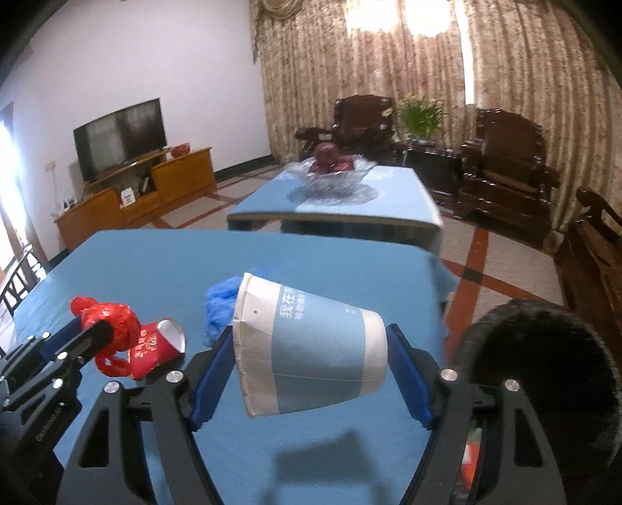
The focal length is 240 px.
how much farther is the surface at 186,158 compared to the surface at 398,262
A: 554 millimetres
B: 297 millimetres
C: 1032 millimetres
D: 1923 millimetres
D
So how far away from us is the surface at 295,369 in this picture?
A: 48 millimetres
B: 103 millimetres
B
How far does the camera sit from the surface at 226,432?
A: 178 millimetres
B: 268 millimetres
A
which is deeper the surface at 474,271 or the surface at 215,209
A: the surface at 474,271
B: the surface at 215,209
B
